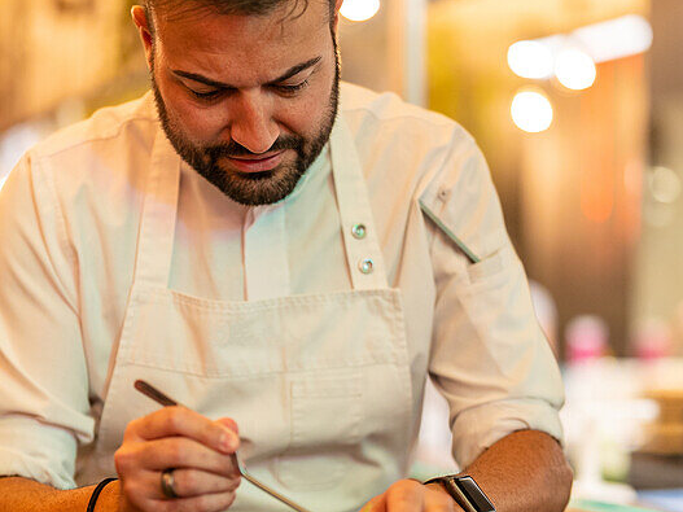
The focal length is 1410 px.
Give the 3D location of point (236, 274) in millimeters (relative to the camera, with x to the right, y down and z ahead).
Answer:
(-136, 24, 1818)

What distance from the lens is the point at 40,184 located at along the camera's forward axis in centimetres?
178

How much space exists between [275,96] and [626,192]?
6242mm

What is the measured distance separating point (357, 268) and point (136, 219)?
29cm

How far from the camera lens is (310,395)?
1.77 m

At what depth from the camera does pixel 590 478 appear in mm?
4251

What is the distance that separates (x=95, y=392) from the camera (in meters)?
1.78

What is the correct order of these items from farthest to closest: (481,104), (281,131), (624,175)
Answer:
(624,175), (481,104), (281,131)

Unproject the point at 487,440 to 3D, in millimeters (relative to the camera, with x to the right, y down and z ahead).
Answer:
(182, 230, 1758)

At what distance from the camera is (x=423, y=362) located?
188cm

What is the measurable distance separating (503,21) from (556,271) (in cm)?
383

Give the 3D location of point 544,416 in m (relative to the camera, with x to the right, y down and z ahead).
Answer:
(0.25, 0.20, 1.77)

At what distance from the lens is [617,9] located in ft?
23.5

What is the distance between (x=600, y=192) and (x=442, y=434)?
4491 mm

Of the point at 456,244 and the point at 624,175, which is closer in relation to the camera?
the point at 456,244

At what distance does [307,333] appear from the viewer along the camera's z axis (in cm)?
180

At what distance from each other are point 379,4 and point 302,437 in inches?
62.1

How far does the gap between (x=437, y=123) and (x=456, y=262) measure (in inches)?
8.1

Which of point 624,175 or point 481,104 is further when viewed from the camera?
point 624,175

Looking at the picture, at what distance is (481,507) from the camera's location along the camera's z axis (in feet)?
4.67

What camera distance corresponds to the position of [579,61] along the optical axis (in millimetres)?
7356

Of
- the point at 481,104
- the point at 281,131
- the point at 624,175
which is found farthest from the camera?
the point at 624,175
